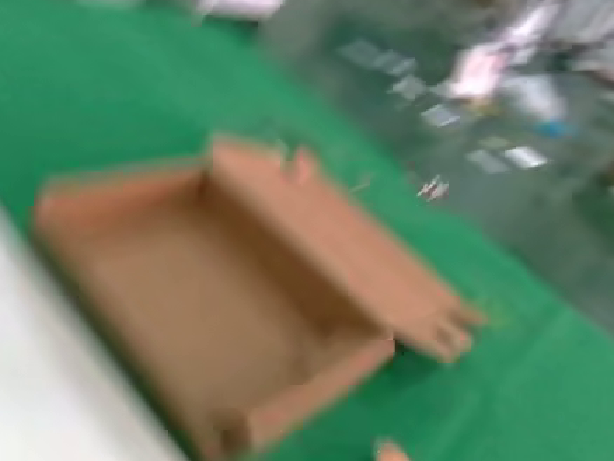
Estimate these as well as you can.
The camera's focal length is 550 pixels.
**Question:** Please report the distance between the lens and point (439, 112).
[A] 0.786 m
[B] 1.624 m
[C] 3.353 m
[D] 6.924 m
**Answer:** C

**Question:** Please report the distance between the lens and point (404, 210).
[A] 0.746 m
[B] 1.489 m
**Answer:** A

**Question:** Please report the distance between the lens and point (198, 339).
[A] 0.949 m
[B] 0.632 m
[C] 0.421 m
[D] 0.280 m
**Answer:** C

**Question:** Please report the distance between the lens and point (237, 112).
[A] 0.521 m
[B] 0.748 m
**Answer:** B

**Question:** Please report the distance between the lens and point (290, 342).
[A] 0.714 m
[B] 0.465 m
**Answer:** B

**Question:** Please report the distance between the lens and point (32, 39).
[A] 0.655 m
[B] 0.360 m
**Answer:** A

